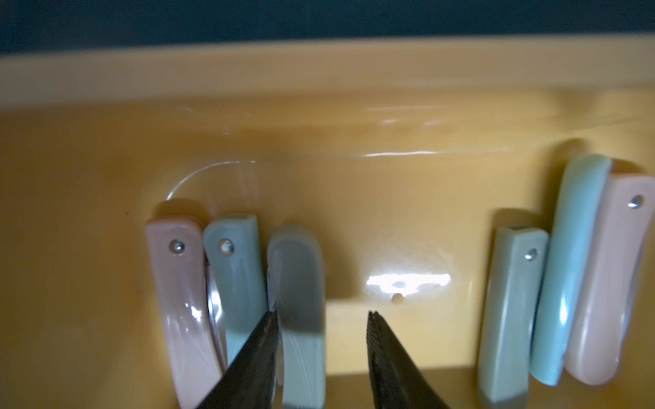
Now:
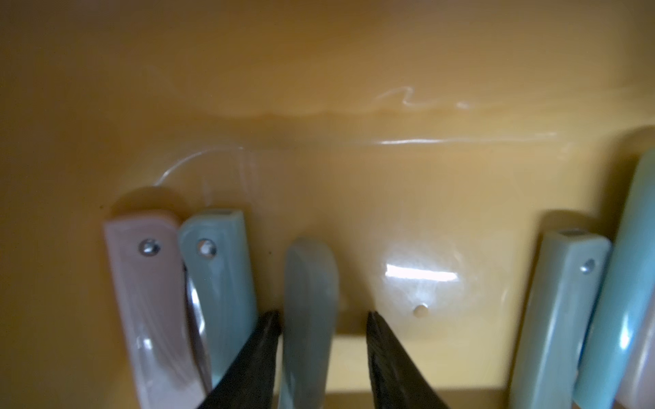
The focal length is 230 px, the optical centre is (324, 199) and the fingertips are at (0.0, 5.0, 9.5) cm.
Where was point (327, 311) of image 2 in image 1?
[319, 300]
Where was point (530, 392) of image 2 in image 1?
[493, 367]
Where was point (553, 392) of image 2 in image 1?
[512, 365]
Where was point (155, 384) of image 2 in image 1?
[182, 359]
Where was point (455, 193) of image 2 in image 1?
[421, 196]
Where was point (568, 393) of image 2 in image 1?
[525, 366]
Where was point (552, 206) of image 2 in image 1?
[502, 205]
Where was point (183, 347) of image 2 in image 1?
[204, 331]
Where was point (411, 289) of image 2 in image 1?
[388, 280]
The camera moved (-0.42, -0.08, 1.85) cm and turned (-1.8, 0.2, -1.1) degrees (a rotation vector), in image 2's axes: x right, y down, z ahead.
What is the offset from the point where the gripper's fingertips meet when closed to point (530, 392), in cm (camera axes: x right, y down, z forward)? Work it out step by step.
In image 1: (493, 367)
Lens distortion: small
Without the rotation = (493, 367) rotated by (1.8, -0.2, 1.1) degrees = (485, 359)
Parallax in x = 485 - 530 = -45 px
Pixels from centre = 485 - 324 = 161 px
Depth = (focal length × move right - pixels from centre × move ahead) / parallax = (230 × (-0.42) - 161 × 1.85) / (-45) = (-96.6 - 297.85) / (-45) = -394.45 / (-45) = 8.8 cm
Right of the camera ≈ 7.9 cm
Down from the camera ≈ 7.0 cm
From the fingertips = (right, down, depth) - fingertips = (7.9, 7.0, 8.8) - (0.0, 5.0, 9.5) = (7.9, 2.0, -0.7) cm
Would the fingertips close on that exact spot? no
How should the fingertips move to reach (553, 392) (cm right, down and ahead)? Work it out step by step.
In image 1: (512, 365)
Lens distortion: small
Without the rotation = (512, 365) rotated by (1.8, -0.2, 1.1) degrees = (504, 357)
Parallax in x = 504 - 553 = -49 px
Pixels from centre = 504 - 324 = 180 px
Depth = (focal length × move right - pixels from centre × move ahead) / parallax = (230 × (-0.42) - 180 × 1.85) / (-49) = (-96.6 - 333) / (-49) = -429.6 / (-49) = 8.8 cm
Right of the camera ≈ 8.8 cm
Down from the camera ≈ 7.0 cm
From the fingertips = (right, down, depth) - fingertips = (8.8, 7.0, 8.8) - (0.0, 5.0, 9.5) = (8.8, 2.0, -0.7) cm
Would the fingertips close on that exact spot? no
